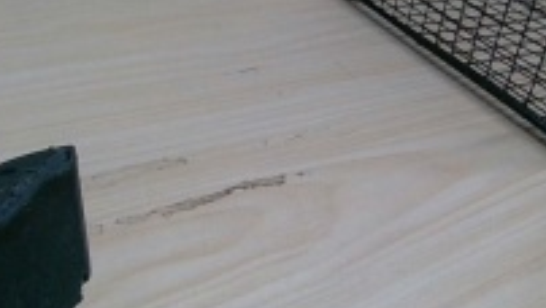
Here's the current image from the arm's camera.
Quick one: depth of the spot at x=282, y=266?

7.6 inches

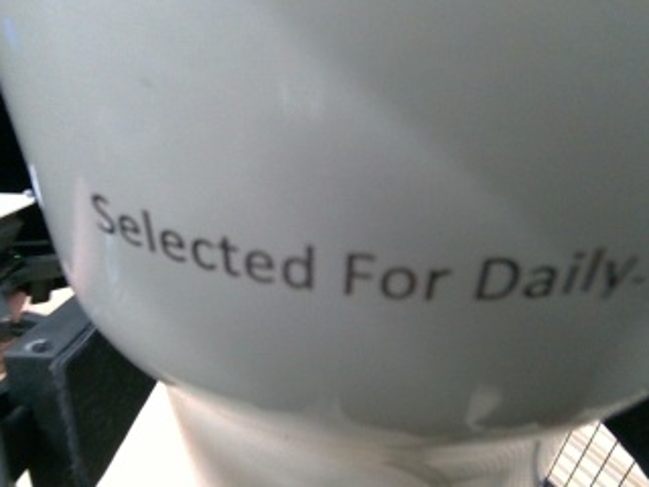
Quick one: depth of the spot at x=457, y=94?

1.4 inches

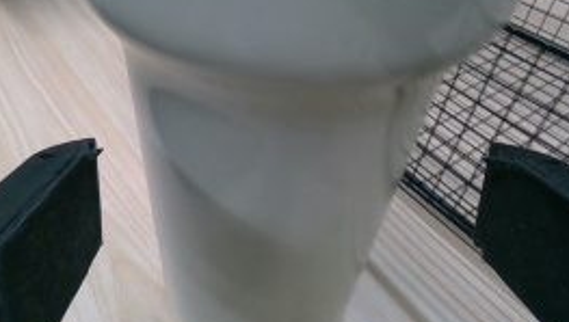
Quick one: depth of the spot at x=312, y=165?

4.1 inches

